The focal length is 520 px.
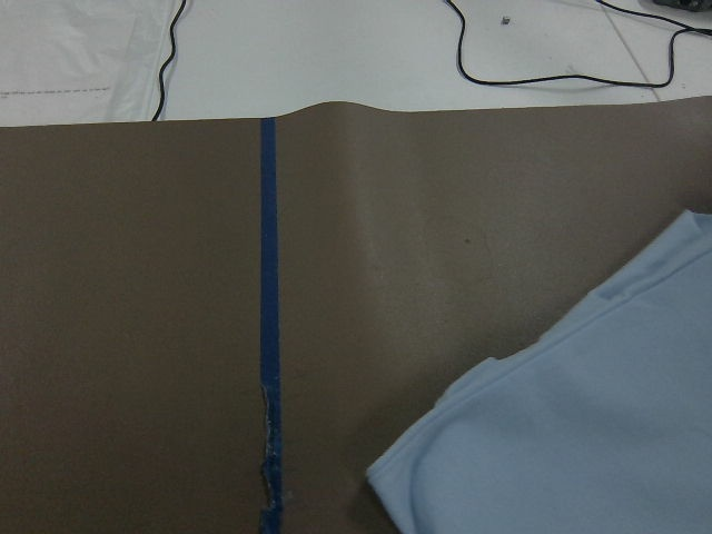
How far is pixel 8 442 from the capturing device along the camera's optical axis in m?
0.246

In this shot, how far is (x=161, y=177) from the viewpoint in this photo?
1.107 feet

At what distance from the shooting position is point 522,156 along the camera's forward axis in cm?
36.0

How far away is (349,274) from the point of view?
0.303 metres

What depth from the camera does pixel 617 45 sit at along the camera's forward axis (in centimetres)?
61.4

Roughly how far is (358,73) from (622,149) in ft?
0.993

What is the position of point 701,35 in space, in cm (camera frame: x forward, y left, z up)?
(63.1, -42.4, 28.9)

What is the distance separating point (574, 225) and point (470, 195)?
0.068 metres

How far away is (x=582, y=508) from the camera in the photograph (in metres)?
0.239

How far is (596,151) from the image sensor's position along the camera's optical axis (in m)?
0.365

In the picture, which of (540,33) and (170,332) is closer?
(170,332)

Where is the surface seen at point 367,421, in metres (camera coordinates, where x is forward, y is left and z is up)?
(0.258, -0.006, -0.075)

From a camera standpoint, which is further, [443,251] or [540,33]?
[540,33]

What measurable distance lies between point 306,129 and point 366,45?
0.934 ft

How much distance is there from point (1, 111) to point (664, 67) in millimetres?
718

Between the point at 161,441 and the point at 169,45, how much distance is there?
0.484m

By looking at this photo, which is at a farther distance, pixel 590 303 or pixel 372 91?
pixel 372 91

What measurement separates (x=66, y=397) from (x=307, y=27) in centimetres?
50.3

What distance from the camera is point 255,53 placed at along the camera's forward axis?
57.8 centimetres

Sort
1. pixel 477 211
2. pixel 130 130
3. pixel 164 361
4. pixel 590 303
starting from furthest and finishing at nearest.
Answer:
pixel 130 130 → pixel 477 211 → pixel 590 303 → pixel 164 361

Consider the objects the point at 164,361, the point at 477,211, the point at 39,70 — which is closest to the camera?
the point at 164,361

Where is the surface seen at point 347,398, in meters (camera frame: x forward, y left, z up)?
(0.264, 0.005, -0.066)

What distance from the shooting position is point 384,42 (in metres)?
0.599
